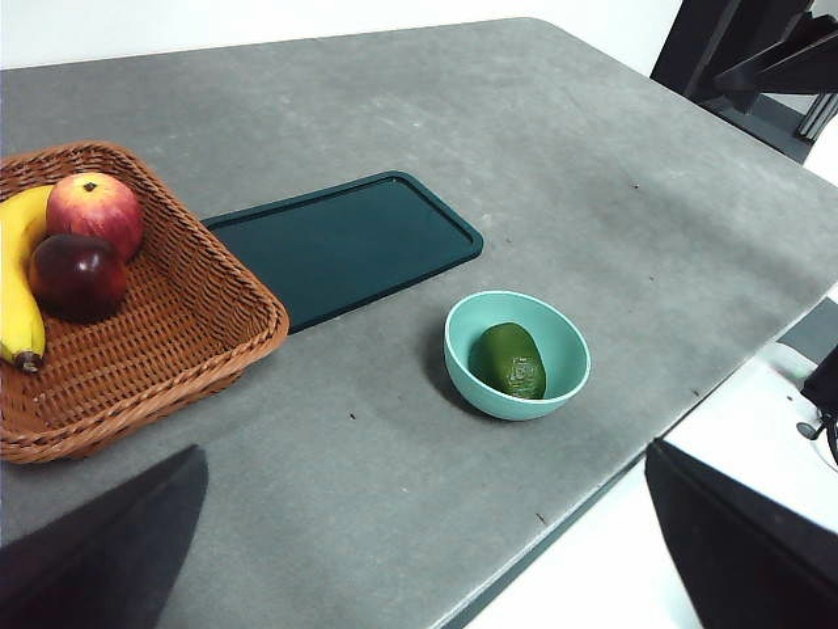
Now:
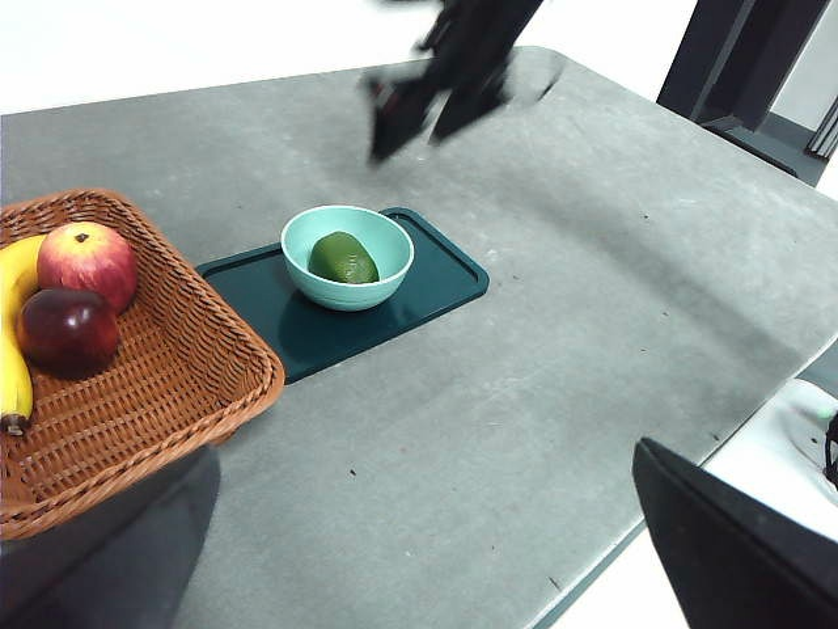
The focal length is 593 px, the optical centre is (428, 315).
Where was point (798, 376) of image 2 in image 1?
[777, 340]
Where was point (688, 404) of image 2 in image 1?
[670, 362]
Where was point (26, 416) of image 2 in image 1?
[40, 354]
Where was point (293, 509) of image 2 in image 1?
[297, 447]
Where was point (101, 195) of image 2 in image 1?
[106, 148]
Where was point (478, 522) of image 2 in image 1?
[471, 463]
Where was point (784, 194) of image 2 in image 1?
[771, 170]
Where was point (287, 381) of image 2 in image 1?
[290, 330]
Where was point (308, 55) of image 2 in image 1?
[305, 19]
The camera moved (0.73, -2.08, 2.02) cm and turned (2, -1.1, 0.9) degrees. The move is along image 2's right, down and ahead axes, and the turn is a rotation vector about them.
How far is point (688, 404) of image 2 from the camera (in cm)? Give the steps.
Match in image 1: (670, 362)
Lens distortion: small
With the camera's turn undone = (670, 362) rotated by (-2, 1.1, -0.9) degrees = (685, 379)
Disparity in y = 379 − 404 = -25 px
Pixels from centre = 379 − 315 = 64 px
Depth = (focal length × move down − pixels from centre × move ahead) ÷ disparity = (593 × (-2.08) − 64 × 2.02) ÷ (-25) = (-1233.44 − 129.28) ÷ (-25) = -1362.72 ÷ (-25) = 54.5 cm
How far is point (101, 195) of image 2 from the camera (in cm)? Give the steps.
Match in image 1: (106, 148)
Lens distortion: small
With the camera's turn undone = (106, 148) rotated by (-2, 1.1, -0.9) degrees = (121, 177)
Disparity in x = 121 − 101 = 20 px
Pixels from centre = 121 − 428 = -307 px
Depth = (focal length × move right − pixels from centre × move ahead) ÷ disparity = (593 × 0.73 − (-307) × 2.02) ÷ 20 = (432.89 − (-620.14)) ÷ 20 = 1053.03 ÷ 20 = 52.7 cm
